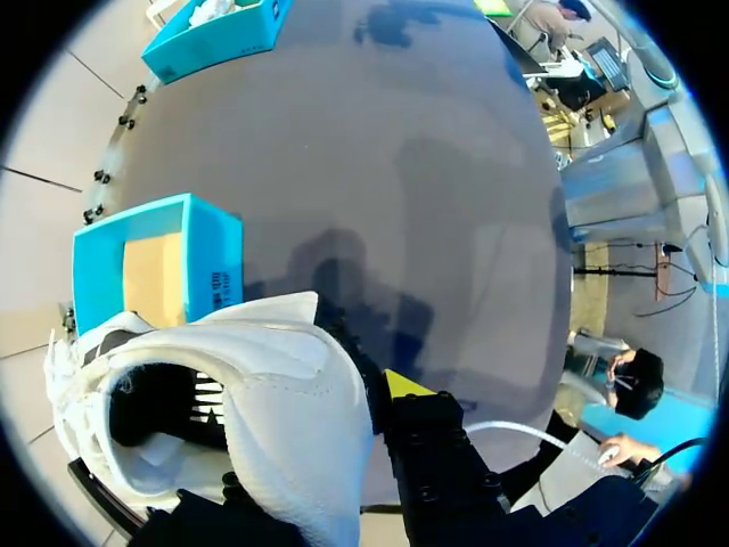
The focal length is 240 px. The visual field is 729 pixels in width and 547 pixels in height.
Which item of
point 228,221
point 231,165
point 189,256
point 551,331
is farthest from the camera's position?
point 551,331

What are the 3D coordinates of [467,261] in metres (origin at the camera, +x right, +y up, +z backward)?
(0.167, 0.028, -0.358)

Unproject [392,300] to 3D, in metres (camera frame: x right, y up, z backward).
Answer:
(0.043, -0.031, -0.348)

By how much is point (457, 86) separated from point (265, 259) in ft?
1.64

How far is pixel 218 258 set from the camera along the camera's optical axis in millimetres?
252

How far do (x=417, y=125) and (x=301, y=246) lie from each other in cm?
28.2

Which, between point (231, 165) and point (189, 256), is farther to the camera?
point (231, 165)

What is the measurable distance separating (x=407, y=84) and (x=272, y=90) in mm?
251

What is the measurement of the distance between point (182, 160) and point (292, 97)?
0.750 feet

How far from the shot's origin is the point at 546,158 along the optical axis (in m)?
0.37

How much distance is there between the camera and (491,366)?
0.37 metres

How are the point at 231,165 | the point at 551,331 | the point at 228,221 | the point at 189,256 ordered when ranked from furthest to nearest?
1. the point at 551,331
2. the point at 231,165
3. the point at 228,221
4. the point at 189,256

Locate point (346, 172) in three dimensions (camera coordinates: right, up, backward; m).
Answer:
(-0.024, 0.159, -0.337)

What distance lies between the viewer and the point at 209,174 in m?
0.32

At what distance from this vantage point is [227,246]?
278 mm

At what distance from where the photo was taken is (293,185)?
33.0cm

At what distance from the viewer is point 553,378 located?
15.29 inches

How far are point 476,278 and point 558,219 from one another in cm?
26.7

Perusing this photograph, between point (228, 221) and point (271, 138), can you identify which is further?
point (271, 138)

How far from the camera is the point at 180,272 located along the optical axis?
12.13 inches

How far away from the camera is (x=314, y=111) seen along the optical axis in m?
0.33

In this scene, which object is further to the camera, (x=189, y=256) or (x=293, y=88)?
(x=293, y=88)

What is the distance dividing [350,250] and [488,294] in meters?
0.24
